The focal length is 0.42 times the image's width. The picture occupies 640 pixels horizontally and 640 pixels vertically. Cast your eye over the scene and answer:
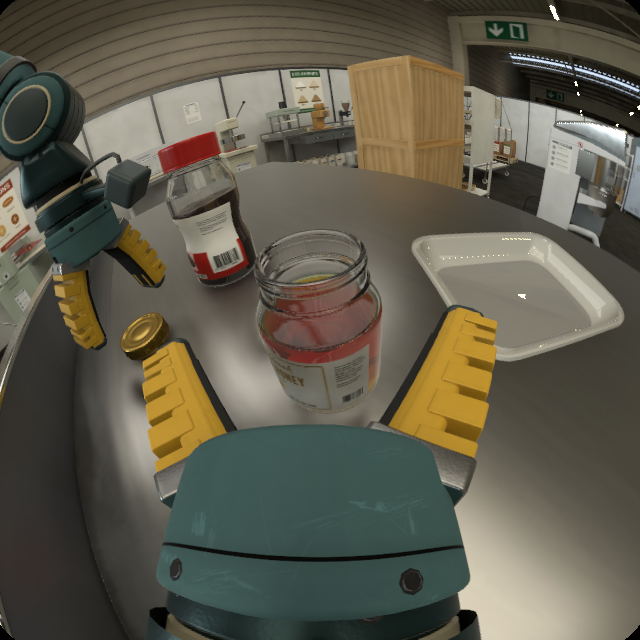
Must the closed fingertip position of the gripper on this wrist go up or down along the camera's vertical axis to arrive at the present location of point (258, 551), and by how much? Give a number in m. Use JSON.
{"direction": "down", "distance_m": 0.017}

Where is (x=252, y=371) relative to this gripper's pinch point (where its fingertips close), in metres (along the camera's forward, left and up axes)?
(0.079, 0.049, -0.026)

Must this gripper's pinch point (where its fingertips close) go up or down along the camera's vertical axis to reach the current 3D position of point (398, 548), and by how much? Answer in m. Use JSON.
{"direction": "down", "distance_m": 0.018}

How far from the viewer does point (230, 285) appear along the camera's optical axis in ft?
0.953

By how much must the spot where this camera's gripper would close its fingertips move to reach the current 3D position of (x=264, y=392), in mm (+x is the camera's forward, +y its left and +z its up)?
(64, 37, -38)

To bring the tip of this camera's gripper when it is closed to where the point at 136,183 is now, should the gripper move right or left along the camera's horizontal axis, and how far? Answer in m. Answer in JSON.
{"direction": "left", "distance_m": 0.108}

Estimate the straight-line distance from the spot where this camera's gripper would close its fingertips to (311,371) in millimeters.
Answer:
15

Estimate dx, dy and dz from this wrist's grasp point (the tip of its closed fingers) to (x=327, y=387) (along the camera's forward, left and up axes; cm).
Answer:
(2.0, -0.6, -2.2)

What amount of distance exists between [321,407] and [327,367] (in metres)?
0.041

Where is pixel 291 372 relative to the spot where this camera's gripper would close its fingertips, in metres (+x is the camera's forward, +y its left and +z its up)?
(0.016, 0.012, -0.013)

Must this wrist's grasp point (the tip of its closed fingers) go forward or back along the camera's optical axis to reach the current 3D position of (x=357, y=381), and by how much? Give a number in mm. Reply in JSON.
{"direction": "forward", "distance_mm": 24}

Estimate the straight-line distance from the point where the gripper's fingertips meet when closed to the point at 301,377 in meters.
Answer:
0.024

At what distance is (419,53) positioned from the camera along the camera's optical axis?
15.508ft

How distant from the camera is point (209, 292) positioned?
287 mm

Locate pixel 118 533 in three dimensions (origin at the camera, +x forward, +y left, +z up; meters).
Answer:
(0.101, 0.137, -0.145)

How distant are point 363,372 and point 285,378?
0.043 metres

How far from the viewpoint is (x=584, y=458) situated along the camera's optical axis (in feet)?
0.316

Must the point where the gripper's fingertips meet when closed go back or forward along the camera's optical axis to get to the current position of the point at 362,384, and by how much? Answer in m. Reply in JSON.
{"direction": "forward", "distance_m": 0.029}

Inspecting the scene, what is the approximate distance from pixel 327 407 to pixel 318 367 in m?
0.041

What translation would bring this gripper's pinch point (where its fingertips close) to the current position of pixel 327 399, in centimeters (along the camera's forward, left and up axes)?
(2.8, -0.6, -3.1)
